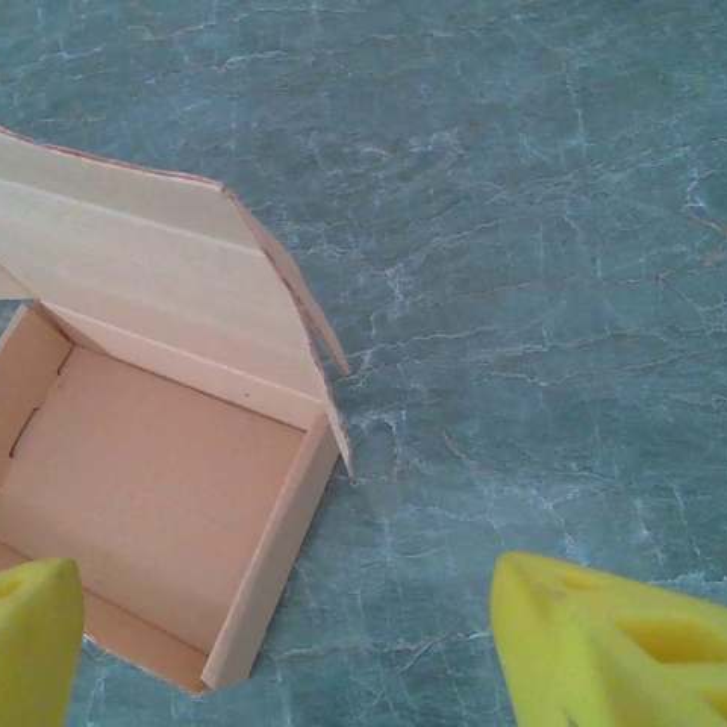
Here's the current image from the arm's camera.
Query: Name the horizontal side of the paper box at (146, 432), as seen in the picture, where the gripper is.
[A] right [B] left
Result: A
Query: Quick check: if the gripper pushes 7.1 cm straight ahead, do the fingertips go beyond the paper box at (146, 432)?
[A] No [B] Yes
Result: A
